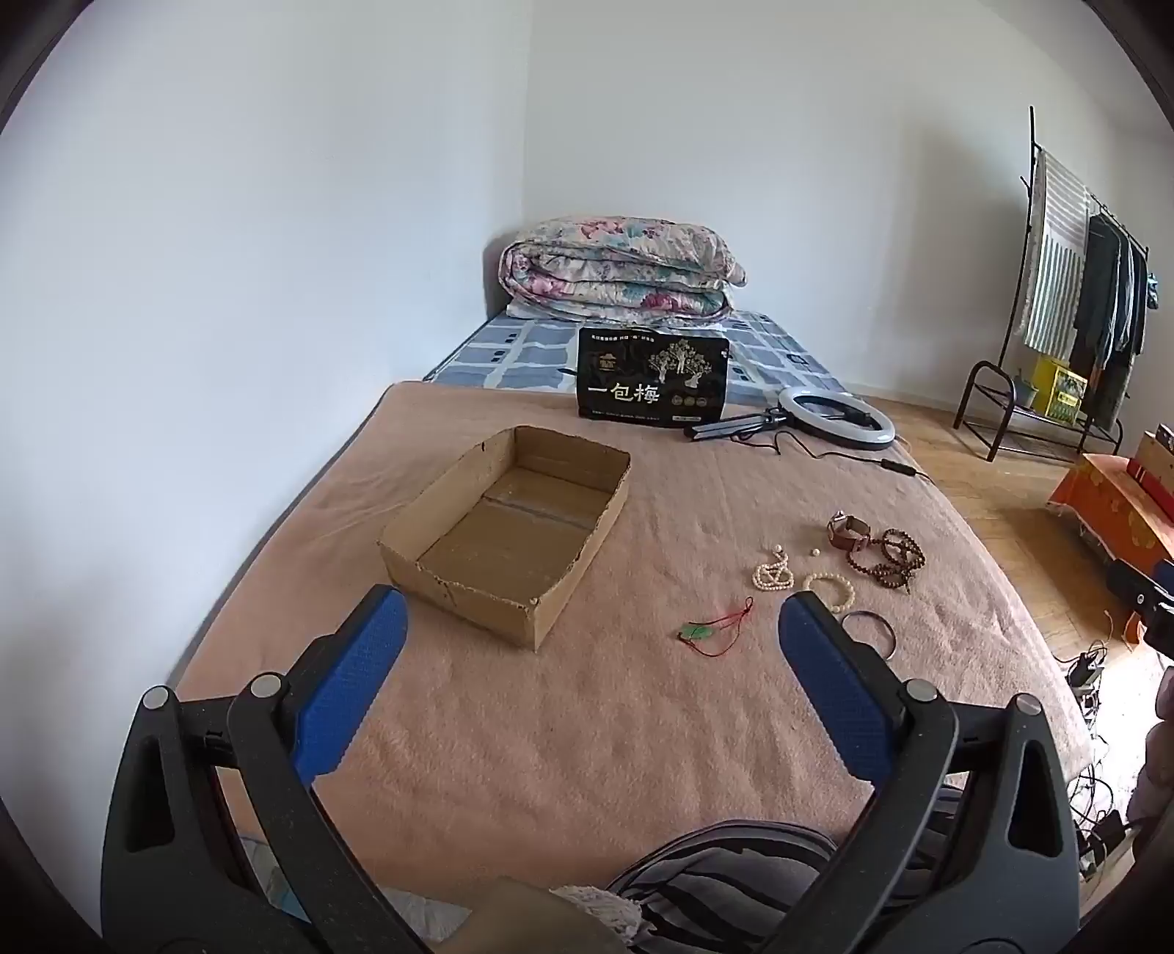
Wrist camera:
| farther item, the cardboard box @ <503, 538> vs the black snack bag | black snack bag |
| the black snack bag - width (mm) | 147 |
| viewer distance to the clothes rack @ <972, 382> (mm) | 1521 |
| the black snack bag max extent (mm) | 236 |
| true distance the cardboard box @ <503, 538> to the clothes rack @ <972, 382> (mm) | 2198 |
